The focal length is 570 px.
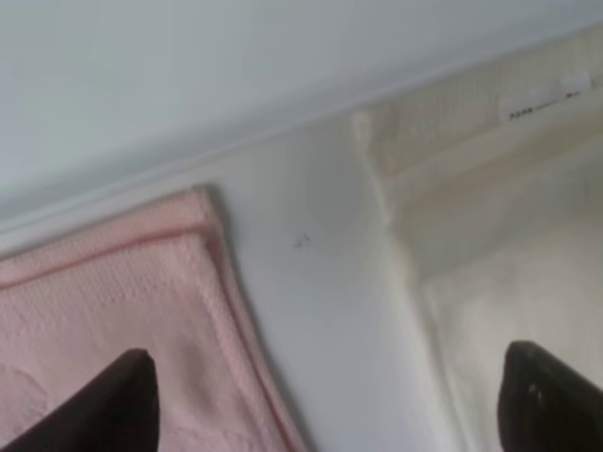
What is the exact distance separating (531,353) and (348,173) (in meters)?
0.080

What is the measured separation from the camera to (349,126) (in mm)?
160

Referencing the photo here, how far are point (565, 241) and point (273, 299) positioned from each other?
96mm

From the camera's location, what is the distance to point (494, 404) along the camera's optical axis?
0.199 meters

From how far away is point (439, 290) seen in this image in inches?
7.14

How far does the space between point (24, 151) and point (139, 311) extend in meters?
0.052

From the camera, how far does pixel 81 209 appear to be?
5.96 inches

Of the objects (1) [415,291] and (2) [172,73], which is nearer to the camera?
(2) [172,73]

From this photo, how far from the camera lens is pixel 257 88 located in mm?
152

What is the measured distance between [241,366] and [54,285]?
0.191ft

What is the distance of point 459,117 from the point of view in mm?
166

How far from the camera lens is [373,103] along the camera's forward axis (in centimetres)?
15.9

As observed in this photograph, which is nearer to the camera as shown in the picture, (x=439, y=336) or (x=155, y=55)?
(x=155, y=55)

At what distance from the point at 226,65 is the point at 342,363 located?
0.097 metres

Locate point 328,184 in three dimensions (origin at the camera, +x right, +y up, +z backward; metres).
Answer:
(0.008, 0.011, -0.163)

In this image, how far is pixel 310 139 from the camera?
159 mm

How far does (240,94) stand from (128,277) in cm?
5.8

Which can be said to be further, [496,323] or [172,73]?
[496,323]

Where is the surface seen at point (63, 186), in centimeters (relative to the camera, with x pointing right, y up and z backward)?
(-6.1, 0.9, -14.9)

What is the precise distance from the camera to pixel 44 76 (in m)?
0.141

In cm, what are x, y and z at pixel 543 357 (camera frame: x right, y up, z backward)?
(4.0, -2.2, -9.5)
